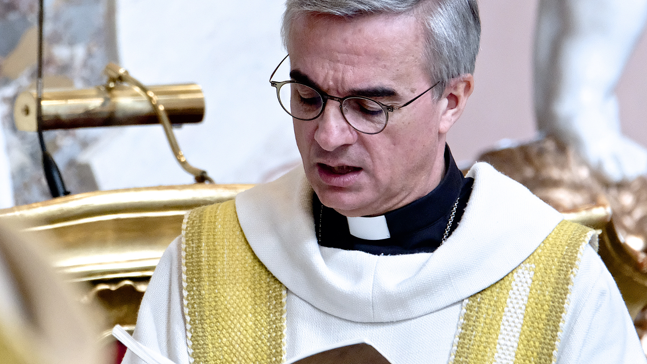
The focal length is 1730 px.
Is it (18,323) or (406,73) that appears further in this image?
(406,73)

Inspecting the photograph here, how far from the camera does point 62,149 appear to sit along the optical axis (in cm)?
759

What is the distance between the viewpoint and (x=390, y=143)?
3717mm

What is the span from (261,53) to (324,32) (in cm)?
535

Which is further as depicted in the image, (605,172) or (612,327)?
(605,172)

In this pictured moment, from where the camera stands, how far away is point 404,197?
12.9 ft

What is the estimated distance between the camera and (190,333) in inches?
158

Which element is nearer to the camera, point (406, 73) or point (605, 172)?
point (406, 73)

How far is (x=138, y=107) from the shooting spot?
16.7ft

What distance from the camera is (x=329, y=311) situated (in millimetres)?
3895

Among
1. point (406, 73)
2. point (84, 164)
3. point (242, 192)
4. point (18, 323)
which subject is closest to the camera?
point (18, 323)

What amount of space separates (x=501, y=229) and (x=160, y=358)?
3.66ft

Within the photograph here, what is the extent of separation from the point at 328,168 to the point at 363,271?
0.89 feet

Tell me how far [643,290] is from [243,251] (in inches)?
51.2

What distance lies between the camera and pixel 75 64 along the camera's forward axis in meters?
7.53

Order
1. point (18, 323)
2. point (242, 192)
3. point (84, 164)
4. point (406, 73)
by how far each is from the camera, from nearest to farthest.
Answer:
point (18, 323) → point (406, 73) → point (242, 192) → point (84, 164)

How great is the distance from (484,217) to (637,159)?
480cm

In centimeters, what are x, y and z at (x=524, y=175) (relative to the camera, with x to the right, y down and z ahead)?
(97, -3, 843)

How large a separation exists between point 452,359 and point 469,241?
26 cm

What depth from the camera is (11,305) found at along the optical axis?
1.05m

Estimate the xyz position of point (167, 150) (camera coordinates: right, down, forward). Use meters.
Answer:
(-0.75, -0.15, 8.34)

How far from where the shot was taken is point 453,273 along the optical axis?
3.78 m

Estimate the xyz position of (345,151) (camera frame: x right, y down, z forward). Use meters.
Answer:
(0.05, -0.06, 3.68)
